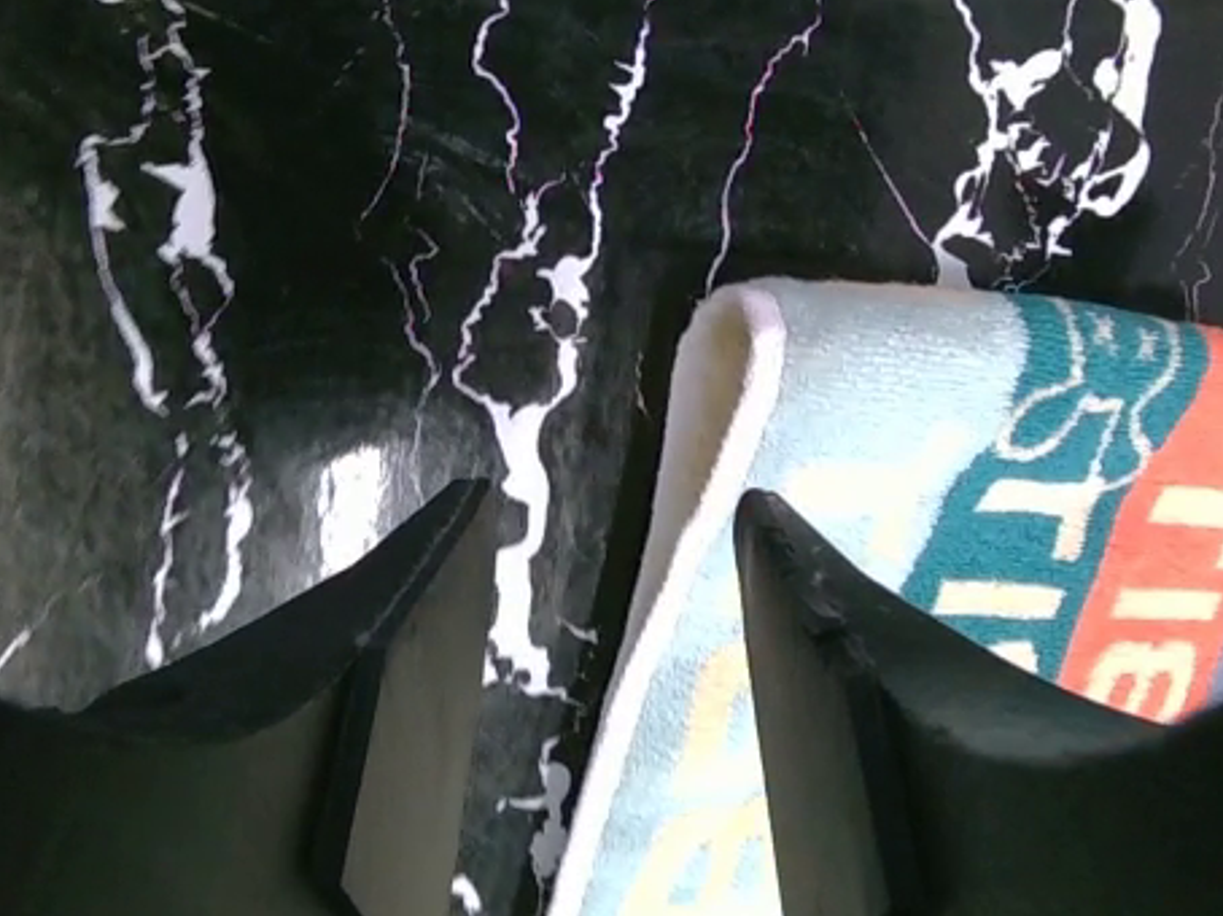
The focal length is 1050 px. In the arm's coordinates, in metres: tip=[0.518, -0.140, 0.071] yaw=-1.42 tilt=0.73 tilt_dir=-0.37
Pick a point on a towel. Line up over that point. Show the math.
Towel: at (1173, 515)
Where the gripper would land: (501, 414)
Gap right in the picture: about 0.170 m
Gap up in the picture: about -0.040 m
Picture right, in the arm's axes = (cos(yaw), sin(yaw)) = (cos(-1.42), sin(-1.42)) = (0.150, -0.989)
Picture up, in the arm's axes = (-sin(yaw), cos(yaw)) = (0.989, 0.150)
Move = gap right * picture right + gap up * picture up = 0.170 * (0.150, -0.989) + (-0.040) * (0.989, 0.150) = (-0.014, -0.174) m
Target = tip + move = (0.518, -0.140) + (-0.014, -0.174) = (0.504, -0.314) m
Distance to move = sqrt((-0.014)^2 + (-0.174)^2) = 0.175 m
Lined up before moving (within 0.02 m)? 0.175 >= 0.02, so no
